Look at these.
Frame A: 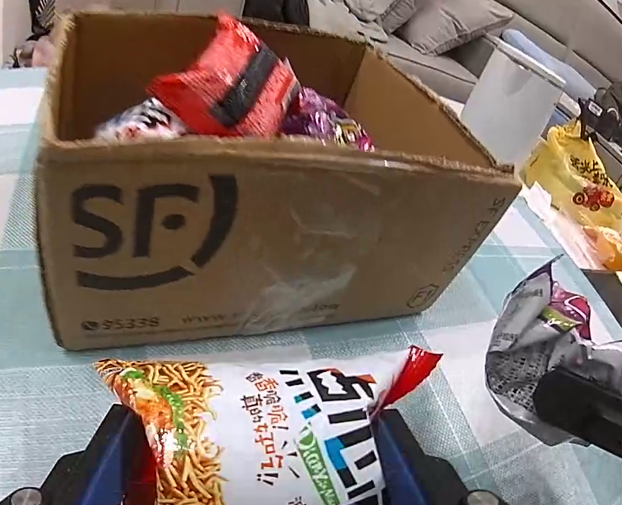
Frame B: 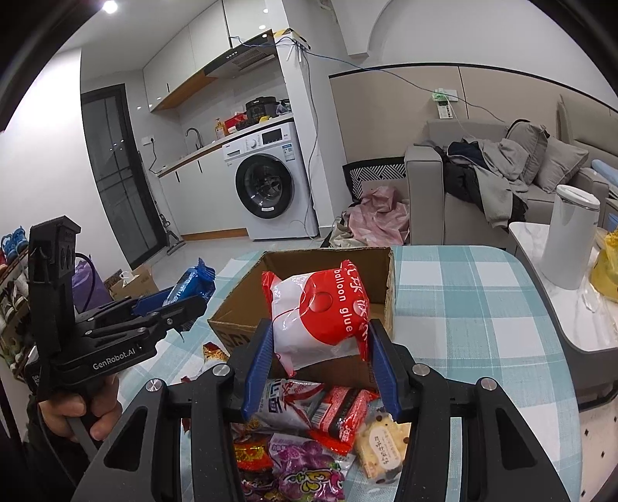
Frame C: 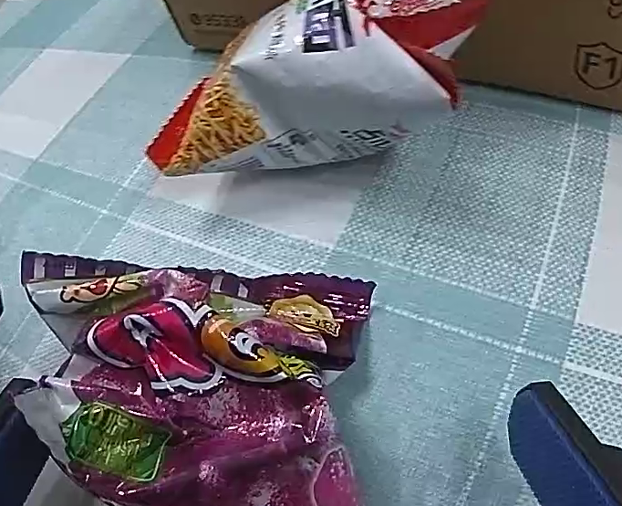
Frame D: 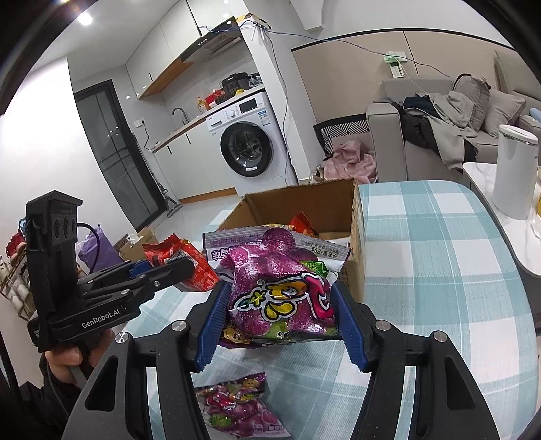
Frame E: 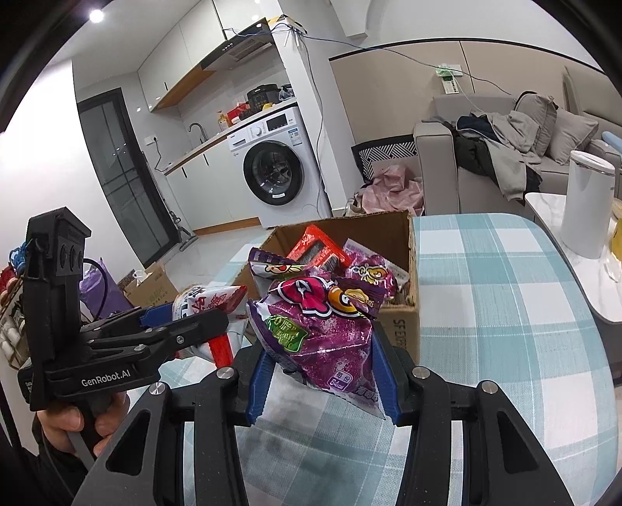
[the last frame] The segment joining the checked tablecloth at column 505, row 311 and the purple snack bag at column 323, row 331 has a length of 24 centimeters.
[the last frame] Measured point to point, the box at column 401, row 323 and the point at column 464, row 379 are 10 centimeters apart.
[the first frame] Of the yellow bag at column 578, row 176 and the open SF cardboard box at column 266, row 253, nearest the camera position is the open SF cardboard box.
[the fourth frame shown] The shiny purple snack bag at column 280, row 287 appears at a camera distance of 10 centimeters.
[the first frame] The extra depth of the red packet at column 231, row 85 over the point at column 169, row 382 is 6 centimeters.
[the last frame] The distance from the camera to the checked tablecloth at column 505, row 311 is 21 centimeters.
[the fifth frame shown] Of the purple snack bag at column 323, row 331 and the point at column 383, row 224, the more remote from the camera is the point at column 383, row 224.
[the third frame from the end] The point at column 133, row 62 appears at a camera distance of 24 centimeters.
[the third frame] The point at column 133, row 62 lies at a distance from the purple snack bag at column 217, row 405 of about 19 centimeters.
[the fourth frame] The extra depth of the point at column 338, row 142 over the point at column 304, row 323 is 163 centimeters.
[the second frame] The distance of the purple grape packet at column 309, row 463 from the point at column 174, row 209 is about 270 centimeters.
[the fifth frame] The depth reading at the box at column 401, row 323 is 16 centimeters.
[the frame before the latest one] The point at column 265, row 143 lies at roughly 147 centimeters from the camera.
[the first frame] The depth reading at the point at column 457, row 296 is 31 centimeters.
